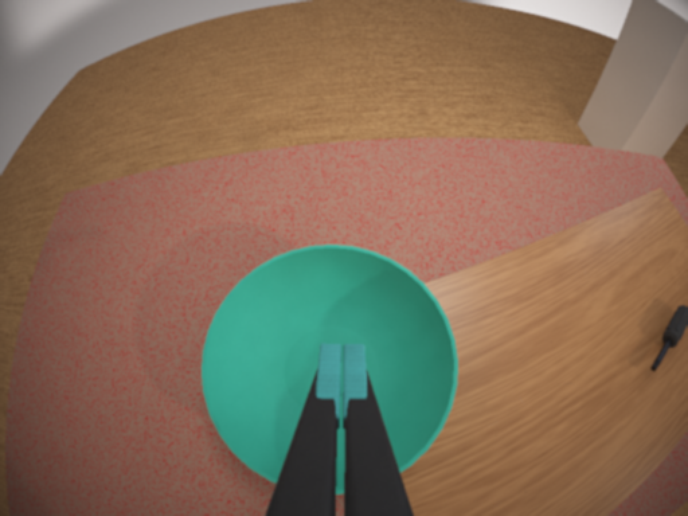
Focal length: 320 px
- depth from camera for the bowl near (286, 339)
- roughly 26.1 cm
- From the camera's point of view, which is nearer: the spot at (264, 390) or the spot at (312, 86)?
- the spot at (264, 390)
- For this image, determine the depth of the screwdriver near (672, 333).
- roughly 21.0 cm
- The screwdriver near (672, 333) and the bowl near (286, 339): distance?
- roughly 41.1 cm
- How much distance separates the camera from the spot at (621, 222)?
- roughly 30.4 cm
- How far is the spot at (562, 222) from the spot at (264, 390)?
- roughly 35.6 cm
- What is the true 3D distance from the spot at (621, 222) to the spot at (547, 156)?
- roughly 13.6 cm
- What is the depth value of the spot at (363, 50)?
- roughly 231.5 cm
